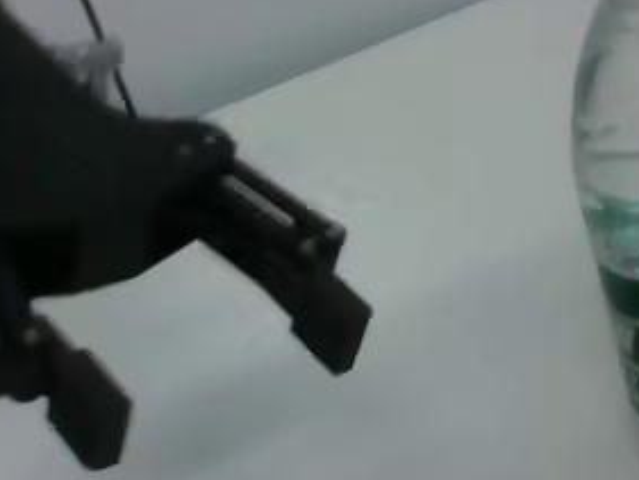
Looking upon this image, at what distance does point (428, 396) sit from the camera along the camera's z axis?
488 mm

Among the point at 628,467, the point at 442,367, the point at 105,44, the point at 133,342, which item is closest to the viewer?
the point at 628,467

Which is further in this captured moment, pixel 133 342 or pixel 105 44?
pixel 105 44

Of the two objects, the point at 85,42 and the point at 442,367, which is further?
the point at 85,42

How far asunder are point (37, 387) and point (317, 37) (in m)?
0.506

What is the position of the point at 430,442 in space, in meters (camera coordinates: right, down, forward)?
(0.038, 0.069, 0.465)

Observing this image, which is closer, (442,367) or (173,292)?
(442,367)

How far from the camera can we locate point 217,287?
0.603 metres

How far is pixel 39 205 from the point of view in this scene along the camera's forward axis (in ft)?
1.127

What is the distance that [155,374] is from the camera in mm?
555

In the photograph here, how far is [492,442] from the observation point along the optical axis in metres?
0.456

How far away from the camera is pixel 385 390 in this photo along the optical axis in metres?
0.500

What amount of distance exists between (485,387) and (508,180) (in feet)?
0.498

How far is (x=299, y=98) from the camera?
0.765 m

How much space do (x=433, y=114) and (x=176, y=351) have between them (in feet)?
0.669

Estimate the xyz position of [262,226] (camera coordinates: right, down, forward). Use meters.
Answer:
(-0.016, -0.004, 0.376)

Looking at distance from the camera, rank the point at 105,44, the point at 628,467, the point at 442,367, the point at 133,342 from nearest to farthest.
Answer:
the point at 628,467 → the point at 442,367 → the point at 133,342 → the point at 105,44

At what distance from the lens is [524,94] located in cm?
68.4

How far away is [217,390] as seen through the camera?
532 mm

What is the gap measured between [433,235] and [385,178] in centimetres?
6.9

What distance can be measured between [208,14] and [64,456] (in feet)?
1.092

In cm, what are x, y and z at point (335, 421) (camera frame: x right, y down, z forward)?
(0.6, 6.5, 49.2)

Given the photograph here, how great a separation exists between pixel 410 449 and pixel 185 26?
383 mm
